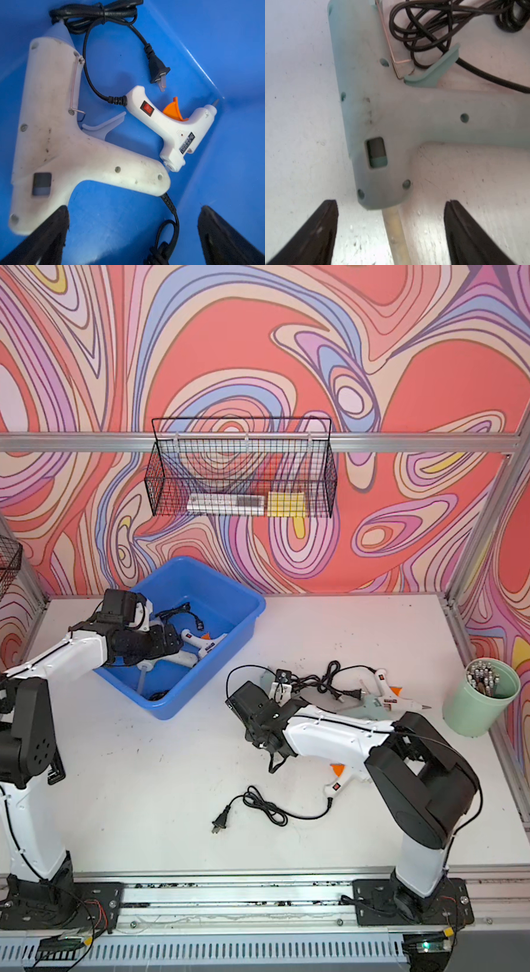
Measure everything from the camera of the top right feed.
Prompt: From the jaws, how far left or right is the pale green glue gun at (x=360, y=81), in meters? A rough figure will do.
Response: 0.02m left, more or less.

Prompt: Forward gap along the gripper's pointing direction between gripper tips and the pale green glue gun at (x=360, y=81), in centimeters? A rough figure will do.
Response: Approx. 4cm.

